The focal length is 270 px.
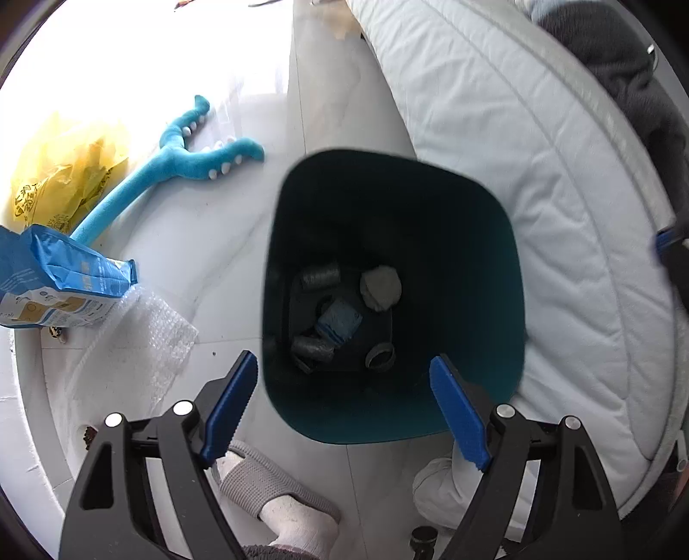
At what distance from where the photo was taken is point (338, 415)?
0.686ft

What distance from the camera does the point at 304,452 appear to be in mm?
394

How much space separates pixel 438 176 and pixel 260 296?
33.4cm

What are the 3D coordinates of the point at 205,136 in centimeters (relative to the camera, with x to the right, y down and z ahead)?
(-31.2, -33.6, 47.0)

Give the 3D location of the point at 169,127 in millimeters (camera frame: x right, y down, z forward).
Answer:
(-383, -349, 412)

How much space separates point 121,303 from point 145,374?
0.136 metres

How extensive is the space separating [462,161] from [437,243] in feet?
0.364

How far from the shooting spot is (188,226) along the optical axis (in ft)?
1.399

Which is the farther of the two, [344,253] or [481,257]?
[344,253]

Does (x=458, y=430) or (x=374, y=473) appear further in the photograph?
(x=374, y=473)

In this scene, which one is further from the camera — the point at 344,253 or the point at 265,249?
the point at 265,249

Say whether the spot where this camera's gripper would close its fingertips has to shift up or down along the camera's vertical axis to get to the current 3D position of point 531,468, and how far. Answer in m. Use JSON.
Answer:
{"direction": "down", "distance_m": 0.128}

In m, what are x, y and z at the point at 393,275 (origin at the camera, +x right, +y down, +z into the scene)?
(0.084, -0.017, 0.440)

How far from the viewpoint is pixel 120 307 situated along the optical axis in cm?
31.1

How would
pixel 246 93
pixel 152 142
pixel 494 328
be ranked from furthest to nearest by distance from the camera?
pixel 246 93 > pixel 152 142 > pixel 494 328

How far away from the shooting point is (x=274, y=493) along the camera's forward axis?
0.297m

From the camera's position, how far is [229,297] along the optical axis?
0.422 m

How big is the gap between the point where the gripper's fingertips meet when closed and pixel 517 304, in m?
0.184

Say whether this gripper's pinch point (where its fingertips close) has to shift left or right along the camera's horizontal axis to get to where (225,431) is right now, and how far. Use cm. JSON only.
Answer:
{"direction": "left", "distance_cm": 3.9}

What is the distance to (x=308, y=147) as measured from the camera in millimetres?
515

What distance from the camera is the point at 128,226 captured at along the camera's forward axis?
395mm

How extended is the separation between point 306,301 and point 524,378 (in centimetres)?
33.5

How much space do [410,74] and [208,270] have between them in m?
0.461

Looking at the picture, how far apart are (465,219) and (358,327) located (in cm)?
25.3

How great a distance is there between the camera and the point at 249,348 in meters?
0.415

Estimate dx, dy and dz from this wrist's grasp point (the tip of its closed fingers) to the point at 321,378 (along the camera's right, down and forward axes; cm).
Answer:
(-3.5, 11.0, 27.1)

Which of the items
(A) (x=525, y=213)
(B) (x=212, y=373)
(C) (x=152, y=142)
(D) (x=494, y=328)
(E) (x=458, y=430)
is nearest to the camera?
(E) (x=458, y=430)
